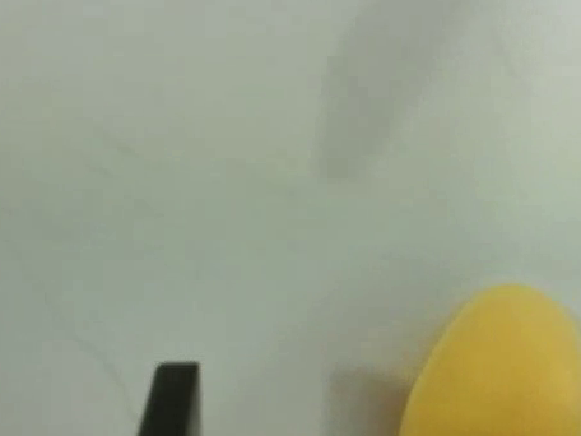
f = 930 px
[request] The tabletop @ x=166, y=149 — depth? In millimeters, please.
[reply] About 189 millimeters.
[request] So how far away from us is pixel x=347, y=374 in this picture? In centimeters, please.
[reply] About 19.7 centimeters.
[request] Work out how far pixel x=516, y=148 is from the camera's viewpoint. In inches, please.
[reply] About 7.4 inches.
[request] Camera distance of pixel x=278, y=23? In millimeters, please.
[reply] About 185 millimeters.
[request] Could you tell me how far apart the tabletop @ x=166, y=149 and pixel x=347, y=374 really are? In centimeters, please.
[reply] About 6.0 centimeters.
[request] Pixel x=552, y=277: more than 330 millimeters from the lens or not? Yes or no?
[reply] No.
